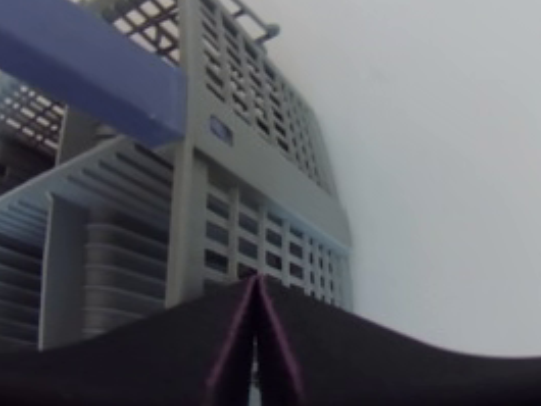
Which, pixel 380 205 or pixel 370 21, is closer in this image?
pixel 380 205

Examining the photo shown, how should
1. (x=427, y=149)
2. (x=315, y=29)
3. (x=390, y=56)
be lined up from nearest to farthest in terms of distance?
(x=427, y=149), (x=390, y=56), (x=315, y=29)

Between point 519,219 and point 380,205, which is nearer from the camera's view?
point 519,219

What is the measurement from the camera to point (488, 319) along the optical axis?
0.163m

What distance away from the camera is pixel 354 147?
0.712ft

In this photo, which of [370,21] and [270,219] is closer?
[270,219]

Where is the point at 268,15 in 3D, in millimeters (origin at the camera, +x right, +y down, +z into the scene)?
(-1, -118, 277)

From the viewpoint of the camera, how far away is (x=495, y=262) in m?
0.168

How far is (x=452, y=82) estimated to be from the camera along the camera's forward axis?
201 mm

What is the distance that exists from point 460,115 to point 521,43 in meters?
0.049

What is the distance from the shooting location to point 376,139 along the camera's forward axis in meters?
0.212

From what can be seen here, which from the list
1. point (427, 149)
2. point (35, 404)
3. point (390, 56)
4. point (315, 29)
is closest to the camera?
point (35, 404)

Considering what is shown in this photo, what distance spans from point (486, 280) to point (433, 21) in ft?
0.434

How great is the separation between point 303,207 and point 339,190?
0.054m

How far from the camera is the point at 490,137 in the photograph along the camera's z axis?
184 millimetres

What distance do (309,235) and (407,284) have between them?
50mm

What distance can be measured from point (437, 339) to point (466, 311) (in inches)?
0.62

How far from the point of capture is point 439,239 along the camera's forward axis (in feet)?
0.600

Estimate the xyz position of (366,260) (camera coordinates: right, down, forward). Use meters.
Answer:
(0.041, 0.025, 0.197)

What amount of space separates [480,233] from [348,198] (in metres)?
0.063

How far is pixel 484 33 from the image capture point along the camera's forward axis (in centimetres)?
19.9

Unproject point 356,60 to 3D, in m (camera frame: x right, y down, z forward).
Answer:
(0.045, -0.074, 0.232)

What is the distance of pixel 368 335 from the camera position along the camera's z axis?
0.248 ft
